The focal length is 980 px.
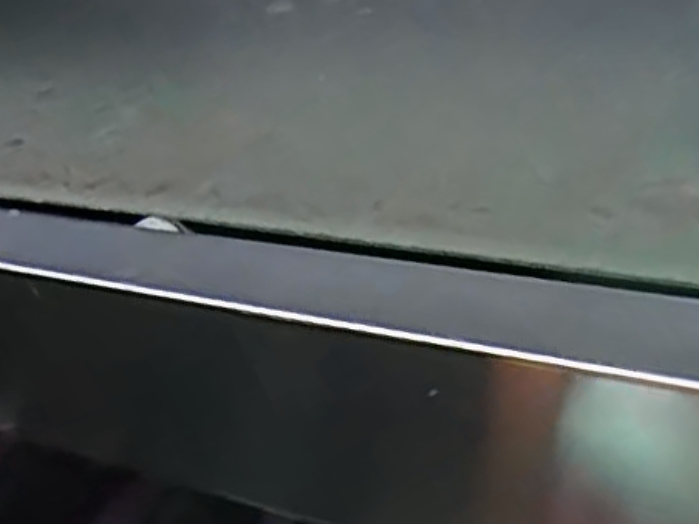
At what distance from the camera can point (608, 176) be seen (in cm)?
36.5

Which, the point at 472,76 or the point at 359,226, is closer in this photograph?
the point at 359,226

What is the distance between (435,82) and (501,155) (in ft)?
0.31

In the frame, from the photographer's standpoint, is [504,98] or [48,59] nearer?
[504,98]

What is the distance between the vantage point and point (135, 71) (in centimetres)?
58.0

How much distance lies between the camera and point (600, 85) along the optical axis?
1.445 feet

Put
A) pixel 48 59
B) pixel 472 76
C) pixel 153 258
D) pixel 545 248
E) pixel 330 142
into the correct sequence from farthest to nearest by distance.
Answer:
pixel 48 59
pixel 472 76
pixel 330 142
pixel 153 258
pixel 545 248

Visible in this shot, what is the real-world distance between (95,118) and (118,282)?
0.670ft

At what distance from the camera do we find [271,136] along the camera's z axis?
1.483ft

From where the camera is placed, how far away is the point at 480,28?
0.55 meters

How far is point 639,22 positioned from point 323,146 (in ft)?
0.62

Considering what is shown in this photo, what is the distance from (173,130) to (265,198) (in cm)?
9.6

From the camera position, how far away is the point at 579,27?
51.2cm

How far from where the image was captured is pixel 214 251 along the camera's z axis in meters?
0.36

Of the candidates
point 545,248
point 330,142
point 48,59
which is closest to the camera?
point 545,248

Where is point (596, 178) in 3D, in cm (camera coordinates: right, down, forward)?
(9.3, -3.1, 36.7)

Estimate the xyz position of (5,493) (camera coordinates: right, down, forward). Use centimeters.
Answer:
(-35.6, 24.1, 102.1)

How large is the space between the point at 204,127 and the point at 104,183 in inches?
2.38

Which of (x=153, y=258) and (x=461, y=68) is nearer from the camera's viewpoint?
(x=153, y=258)

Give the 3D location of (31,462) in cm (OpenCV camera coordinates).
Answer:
(-33.3, 21.2, 103.5)

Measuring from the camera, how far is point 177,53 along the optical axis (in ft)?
1.97

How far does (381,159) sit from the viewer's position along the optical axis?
0.41 metres

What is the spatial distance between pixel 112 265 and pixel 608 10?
31.2 centimetres
